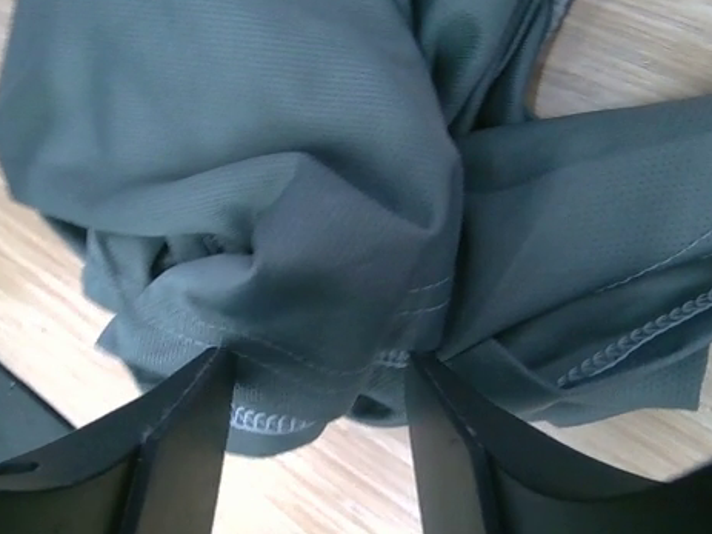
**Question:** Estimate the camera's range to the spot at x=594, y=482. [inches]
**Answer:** 2.7 inches.

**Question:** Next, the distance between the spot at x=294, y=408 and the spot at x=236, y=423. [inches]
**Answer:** 0.8 inches.

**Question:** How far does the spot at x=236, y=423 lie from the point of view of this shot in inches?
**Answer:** 6.1 inches.

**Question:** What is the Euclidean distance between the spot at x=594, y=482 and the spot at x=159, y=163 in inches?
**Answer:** 5.2 inches.

